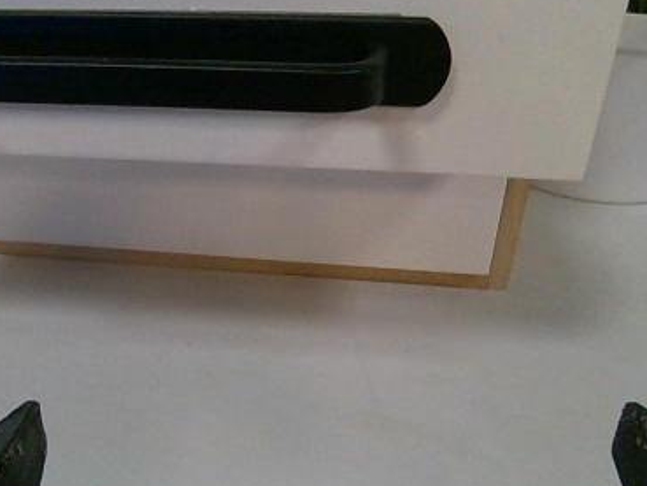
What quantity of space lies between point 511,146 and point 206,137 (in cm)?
10.9

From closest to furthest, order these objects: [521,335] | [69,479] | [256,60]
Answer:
[256,60], [69,479], [521,335]

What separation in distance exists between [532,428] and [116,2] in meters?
0.244

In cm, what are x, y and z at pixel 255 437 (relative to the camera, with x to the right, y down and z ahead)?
(-3.0, 8.4, 29.8)

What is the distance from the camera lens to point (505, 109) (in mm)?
246

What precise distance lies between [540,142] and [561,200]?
0.294m

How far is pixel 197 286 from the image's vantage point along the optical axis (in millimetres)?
401

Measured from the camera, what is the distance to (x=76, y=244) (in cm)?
41.6

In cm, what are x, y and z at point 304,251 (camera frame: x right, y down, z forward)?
(-1.2, 0.5, 41.5)

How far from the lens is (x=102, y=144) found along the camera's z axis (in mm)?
259

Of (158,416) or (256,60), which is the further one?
(158,416)

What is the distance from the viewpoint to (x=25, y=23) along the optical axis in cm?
23.2

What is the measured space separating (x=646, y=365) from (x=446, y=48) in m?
0.215

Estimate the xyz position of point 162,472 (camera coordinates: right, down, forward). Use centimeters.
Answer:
(-6.6, 9.4, 27.7)

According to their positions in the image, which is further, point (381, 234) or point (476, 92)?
point (381, 234)

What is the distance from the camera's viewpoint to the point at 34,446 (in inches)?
3.63

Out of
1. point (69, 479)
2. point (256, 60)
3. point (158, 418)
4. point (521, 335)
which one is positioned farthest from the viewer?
point (521, 335)

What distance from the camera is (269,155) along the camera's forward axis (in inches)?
10.17

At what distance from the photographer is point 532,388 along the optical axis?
33.9cm

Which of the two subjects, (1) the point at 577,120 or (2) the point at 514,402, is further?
(2) the point at 514,402

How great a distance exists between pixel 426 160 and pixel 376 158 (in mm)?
18

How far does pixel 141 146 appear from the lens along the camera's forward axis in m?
0.259

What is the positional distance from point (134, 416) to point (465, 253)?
21.1 cm
